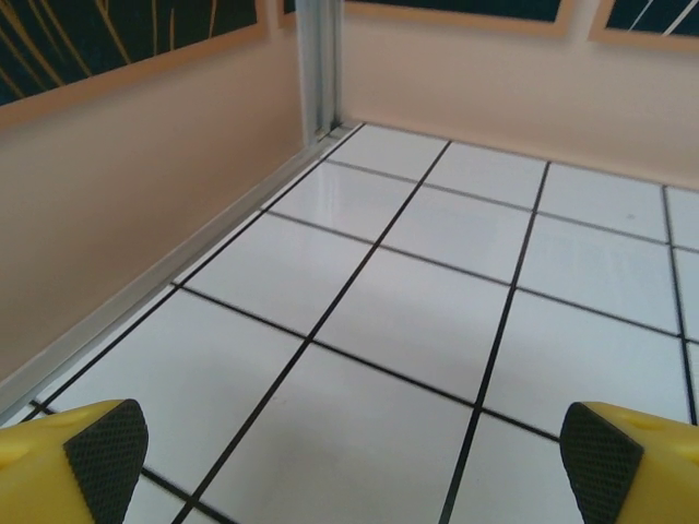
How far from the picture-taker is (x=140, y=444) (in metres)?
0.093

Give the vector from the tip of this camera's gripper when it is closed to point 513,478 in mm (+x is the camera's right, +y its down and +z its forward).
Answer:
(74, 62, 99)

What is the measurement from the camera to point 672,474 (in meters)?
0.063

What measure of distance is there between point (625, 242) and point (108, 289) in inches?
15.28

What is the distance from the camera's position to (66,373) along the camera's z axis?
0.232 meters

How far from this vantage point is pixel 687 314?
26.9 centimetres

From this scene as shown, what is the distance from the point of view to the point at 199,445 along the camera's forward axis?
20.3 centimetres

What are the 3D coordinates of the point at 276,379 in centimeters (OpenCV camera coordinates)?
(-3.8, 6.2, 23.3)

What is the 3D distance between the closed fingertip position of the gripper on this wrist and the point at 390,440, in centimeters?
12.5

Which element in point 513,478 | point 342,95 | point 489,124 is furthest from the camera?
point 342,95

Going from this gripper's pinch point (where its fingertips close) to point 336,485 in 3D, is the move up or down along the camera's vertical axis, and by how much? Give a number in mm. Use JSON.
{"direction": "down", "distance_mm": 64}

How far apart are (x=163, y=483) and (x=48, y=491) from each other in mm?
143

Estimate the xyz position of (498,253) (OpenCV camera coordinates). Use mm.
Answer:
(110, -8, 315)

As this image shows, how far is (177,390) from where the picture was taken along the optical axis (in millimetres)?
226

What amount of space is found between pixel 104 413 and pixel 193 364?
6.44 inches

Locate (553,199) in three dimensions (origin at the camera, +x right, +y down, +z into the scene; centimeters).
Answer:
(17.7, -5.6, 37.1)

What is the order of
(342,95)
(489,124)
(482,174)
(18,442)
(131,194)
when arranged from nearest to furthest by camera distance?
1. (18,442)
2. (131,194)
3. (482,174)
4. (489,124)
5. (342,95)

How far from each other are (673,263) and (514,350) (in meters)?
0.158

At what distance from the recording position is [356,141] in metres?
0.455

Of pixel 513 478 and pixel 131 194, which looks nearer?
pixel 513 478

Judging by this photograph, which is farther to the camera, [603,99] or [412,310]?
[603,99]

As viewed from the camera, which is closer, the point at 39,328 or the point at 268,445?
the point at 268,445

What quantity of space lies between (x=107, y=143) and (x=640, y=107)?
0.450m

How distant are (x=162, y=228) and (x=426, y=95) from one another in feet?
1.031

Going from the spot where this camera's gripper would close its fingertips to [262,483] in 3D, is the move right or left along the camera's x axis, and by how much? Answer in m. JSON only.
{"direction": "left", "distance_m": 0.039}

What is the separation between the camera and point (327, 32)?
46.8 cm

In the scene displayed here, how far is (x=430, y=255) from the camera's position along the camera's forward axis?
31.2 centimetres
